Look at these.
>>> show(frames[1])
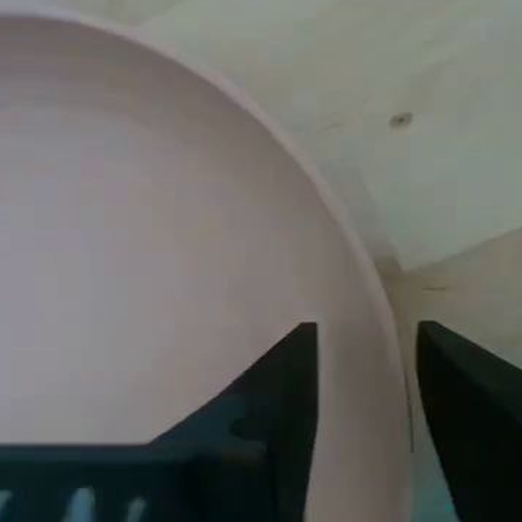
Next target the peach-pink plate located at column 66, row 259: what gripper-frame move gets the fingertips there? Shift 8.2 cm to the left, 1.0 cm up and 3.0 cm forward.
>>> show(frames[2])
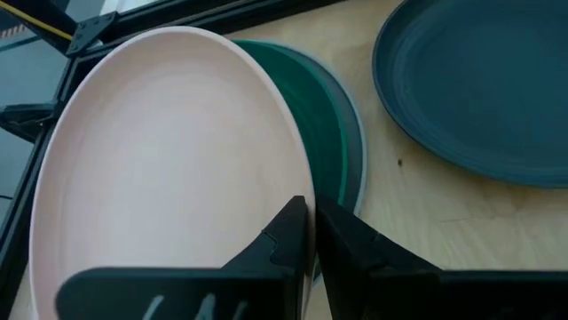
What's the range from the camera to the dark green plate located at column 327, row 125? I'd say 20.3 cm.
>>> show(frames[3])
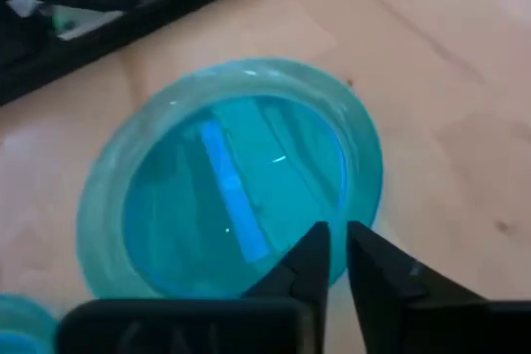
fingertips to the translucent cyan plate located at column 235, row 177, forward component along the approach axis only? Close to 5.6 cm.
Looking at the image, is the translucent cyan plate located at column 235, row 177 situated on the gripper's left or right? Left!
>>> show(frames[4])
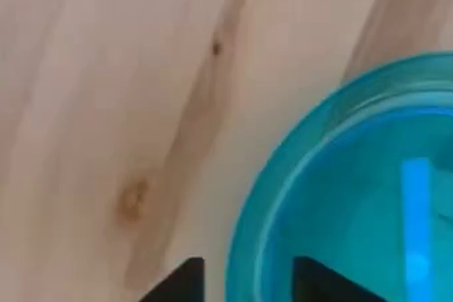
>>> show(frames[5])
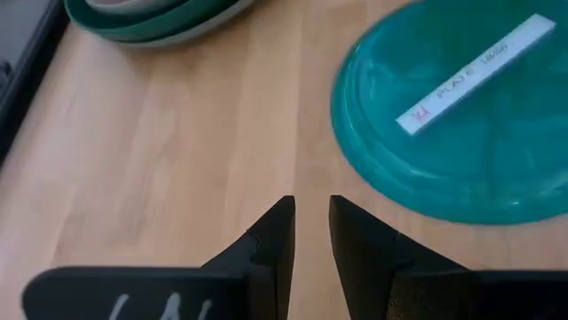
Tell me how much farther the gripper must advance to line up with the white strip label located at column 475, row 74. Approximately 8.5 cm.
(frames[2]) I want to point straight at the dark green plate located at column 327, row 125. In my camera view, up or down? In the picture, up.
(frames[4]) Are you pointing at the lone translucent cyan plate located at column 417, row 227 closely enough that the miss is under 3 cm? no
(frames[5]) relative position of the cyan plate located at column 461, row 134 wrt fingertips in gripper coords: To get to the cyan plate located at column 461, row 134: 9.0 cm to the right, 1.5 cm up and 6.3 cm forward.
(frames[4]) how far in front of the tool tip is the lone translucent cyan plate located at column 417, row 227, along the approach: Approx. 6.1 cm.
